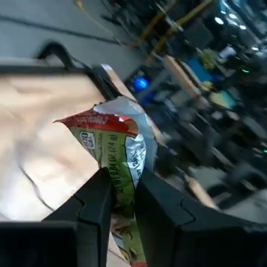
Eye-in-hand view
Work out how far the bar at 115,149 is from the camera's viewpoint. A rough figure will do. The depth is 9cm.
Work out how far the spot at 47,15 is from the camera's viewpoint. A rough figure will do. The depth is 254cm.
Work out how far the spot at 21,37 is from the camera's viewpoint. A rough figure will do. The depth is 192cm.
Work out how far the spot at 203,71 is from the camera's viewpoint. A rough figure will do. The depth is 213cm.
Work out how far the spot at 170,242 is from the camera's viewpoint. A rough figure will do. The depth is 7cm.
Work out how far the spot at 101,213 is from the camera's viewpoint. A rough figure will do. The depth is 6cm.
